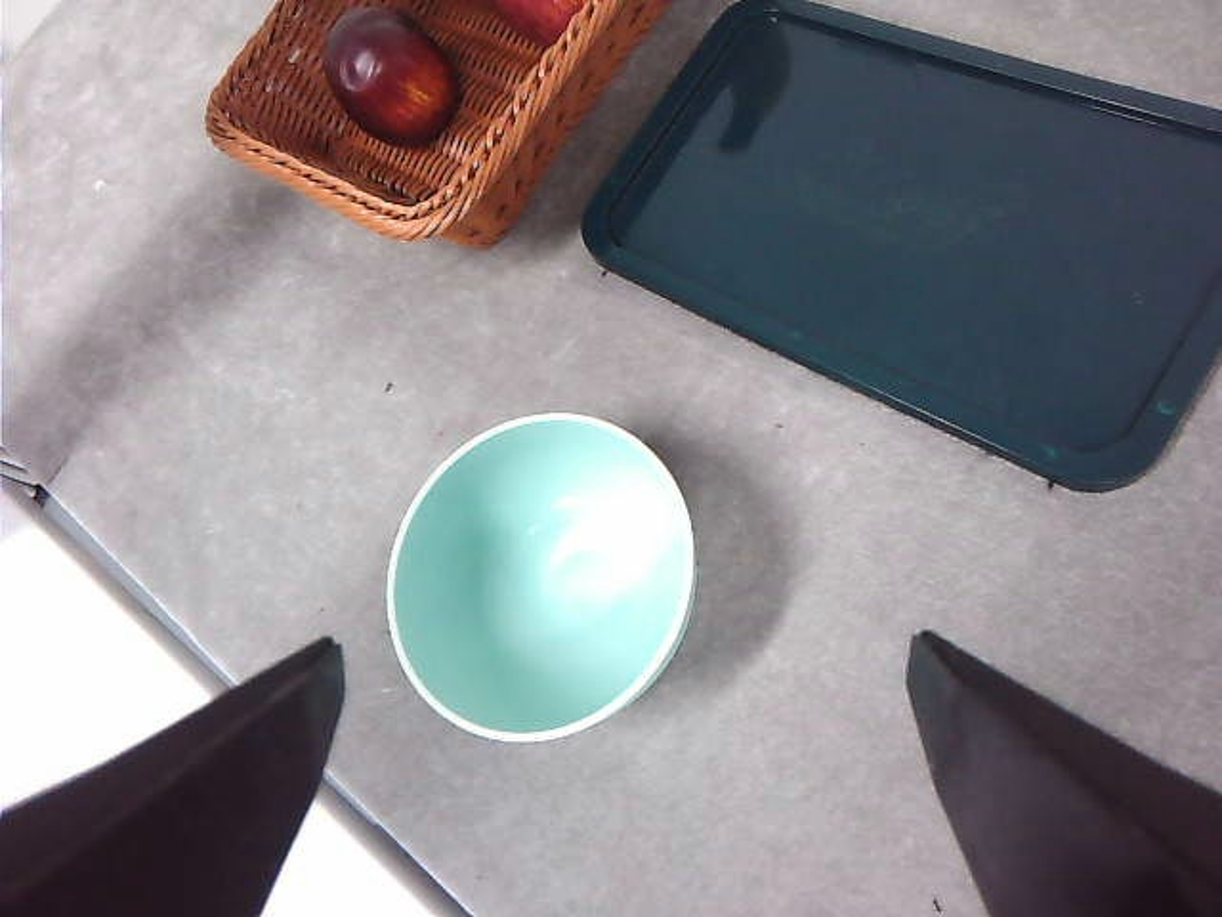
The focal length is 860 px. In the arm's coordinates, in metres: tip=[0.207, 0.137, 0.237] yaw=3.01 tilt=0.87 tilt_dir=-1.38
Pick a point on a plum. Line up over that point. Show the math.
Plum: at (392, 73)
Spot straight below the gripper: (836, 780)
Error right in the image ≈ -0.174 m
Error up in the image ≈ 0.326 m
Image right, in the arm's axes = (cos(yaw), sin(yaw)) = (cos(3.01), sin(3.01)) = (-0.991, 0.131)
Image up, in the arm's axes = (-sin(yaw), cos(yaw)) = (-0.131, -0.991)
Move = error right × image right + error up × image up = -0.174 × (-0.991, 0.131) + 0.326 × (-0.131, -0.991) = (0.130, -0.346) m
Goal = tip + move = (0.207, 0.137) + (0.130, -0.346) = (0.337, -0.209) m
Distance to move = √(0.130² + (-0.346)²) = 0.370 m
Lined up already (within 0.02 m)? 0.370 ≥ 0.02, so no
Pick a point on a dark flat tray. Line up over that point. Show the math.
Dark flat tray: at (917, 230)
Spot straight below the gripper: (836, 780)
Error right in the image ≈ 0.056 m
Error up in the image ≈ 0.217 m
Image right, in the arm's axes = (cos(yaw), sin(yaw)) = (cos(3.01), sin(3.01)) = (-0.991, 0.131)
Image up, in the arm's axes = (-sin(yaw), cos(yaw)) = (-0.131, -0.991)
Move = error right × image right + error up × image up = 0.056 × (-0.991, 0.131) + 0.217 × (-0.131, -0.991) = (-0.084, -0.208) m
Goal = tip + move = (0.207, 0.137) + (-0.084, -0.208) = (0.123, -0.071) m
Distance to move = √((-0.084)² + (-0.208)²) = 0.224 m
Lined up already (within 0.02 m)? 0.224 ≥ 0.02, so no
